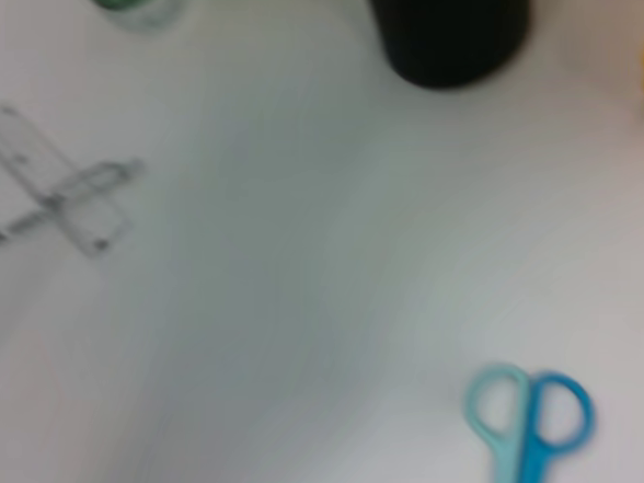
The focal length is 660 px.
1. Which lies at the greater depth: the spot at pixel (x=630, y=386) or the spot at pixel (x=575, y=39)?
The spot at pixel (x=575, y=39).
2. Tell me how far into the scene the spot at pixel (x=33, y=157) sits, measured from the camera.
16.5 inches.
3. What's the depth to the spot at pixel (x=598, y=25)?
13.4 inches.
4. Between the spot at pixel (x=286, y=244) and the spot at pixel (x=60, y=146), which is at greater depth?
The spot at pixel (x=60, y=146).
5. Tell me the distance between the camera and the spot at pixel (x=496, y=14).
12.1 inches.
